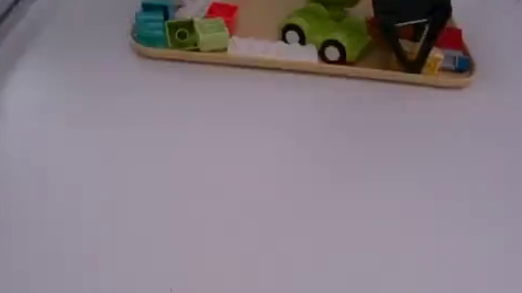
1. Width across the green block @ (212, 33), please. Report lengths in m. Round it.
0.03
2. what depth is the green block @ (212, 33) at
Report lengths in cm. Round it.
45
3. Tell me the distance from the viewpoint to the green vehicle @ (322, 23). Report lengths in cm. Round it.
47
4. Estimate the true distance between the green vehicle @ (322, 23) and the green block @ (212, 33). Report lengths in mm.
122
